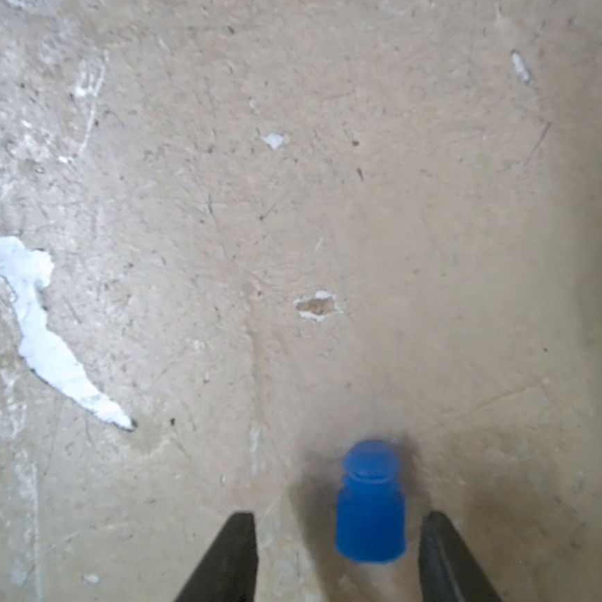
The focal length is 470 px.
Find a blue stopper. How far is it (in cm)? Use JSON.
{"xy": [372, 510], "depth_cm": 10.2}
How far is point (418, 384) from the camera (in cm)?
11.3
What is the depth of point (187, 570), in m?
0.115
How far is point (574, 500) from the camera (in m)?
0.114
